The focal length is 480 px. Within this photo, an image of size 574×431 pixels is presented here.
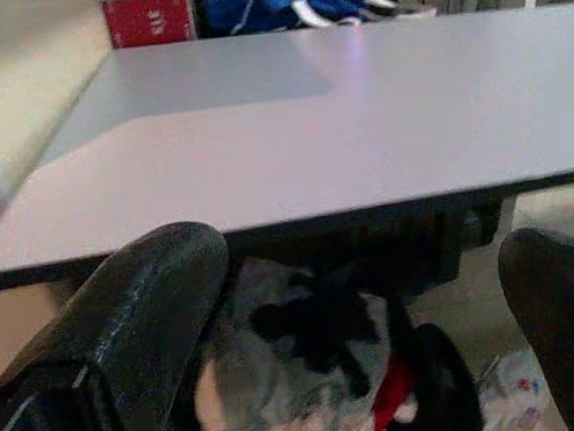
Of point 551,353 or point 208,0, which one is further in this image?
point 208,0

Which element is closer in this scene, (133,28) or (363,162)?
(363,162)

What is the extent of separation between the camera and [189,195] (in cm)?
34.6

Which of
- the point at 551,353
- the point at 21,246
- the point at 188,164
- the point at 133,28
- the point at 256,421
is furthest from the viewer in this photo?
the point at 133,28

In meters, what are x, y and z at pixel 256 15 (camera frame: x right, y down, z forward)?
(-0.065, -0.429, 1.006)

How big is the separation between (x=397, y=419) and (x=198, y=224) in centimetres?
76.6

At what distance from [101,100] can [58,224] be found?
0.981 ft

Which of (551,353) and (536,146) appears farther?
(536,146)

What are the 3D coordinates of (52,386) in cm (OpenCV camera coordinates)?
(-2.8, 2.0, 5.9)

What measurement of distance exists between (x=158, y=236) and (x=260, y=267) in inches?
35.70

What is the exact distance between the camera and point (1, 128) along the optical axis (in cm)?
41.6

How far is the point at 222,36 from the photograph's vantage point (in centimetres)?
103.4

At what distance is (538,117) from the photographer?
41.7 cm

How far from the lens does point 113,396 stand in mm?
63

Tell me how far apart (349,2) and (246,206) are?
0.89m

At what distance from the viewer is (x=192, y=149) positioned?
0.42 m

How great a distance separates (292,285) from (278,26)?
0.55 m

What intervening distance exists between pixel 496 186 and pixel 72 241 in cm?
28.8

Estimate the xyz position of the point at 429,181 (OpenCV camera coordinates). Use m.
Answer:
(0.103, -0.024, 0.333)

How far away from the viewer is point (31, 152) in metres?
0.47

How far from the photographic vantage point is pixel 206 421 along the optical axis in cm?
71.2

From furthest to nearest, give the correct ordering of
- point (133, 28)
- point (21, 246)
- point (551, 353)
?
point (133, 28), point (21, 246), point (551, 353)

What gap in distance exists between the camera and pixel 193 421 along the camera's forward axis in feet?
2.35
